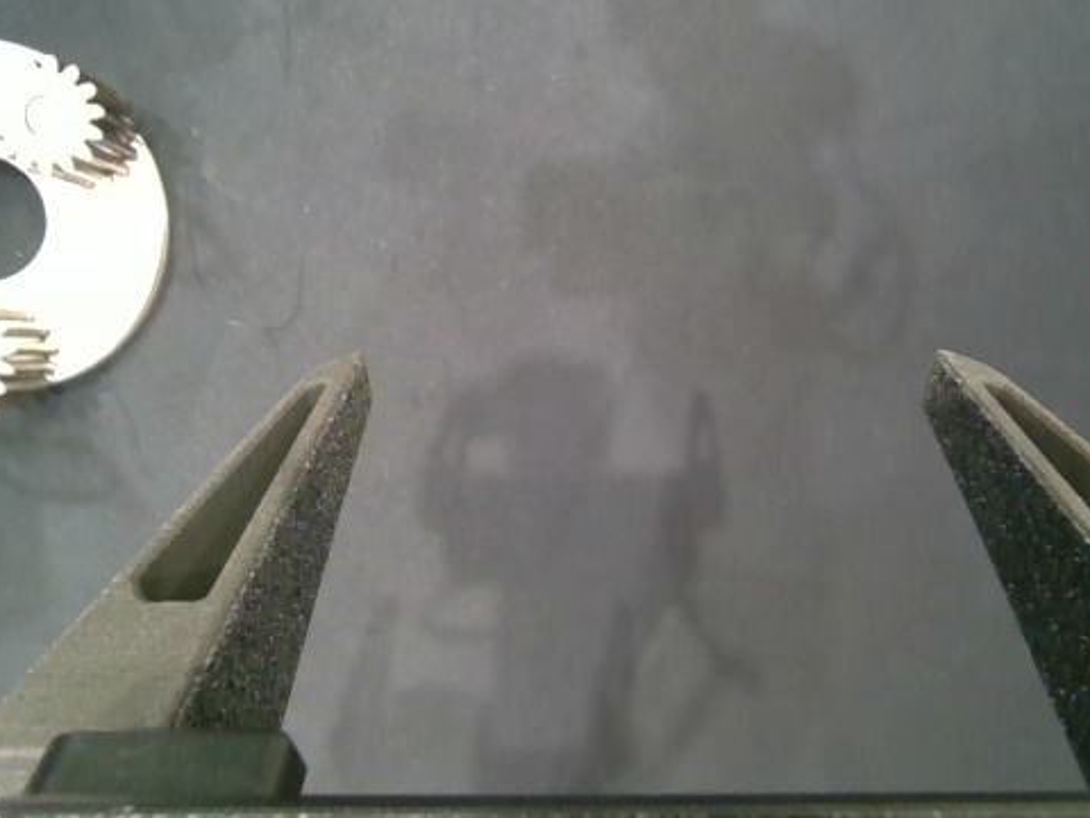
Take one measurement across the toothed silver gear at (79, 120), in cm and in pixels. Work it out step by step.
Physical size ≈ 4.0 cm
Opposite edges: (54, 173), (98, 81)
Size in the image = √((98 − 54)² + (173 − 81)²) = 102 px
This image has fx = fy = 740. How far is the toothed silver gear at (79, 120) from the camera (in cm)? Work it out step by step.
Depth = focal length × physical size / size in the image = 740 × 4.0 / 102 = 29.0 cm
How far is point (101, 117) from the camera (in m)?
0.28
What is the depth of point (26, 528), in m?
0.31
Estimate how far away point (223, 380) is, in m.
0.31
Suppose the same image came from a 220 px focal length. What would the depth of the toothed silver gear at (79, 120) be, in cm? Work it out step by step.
Depth = focal length × physical size / size in the image = 220 × 4.0 / 102 = 8.6 cm
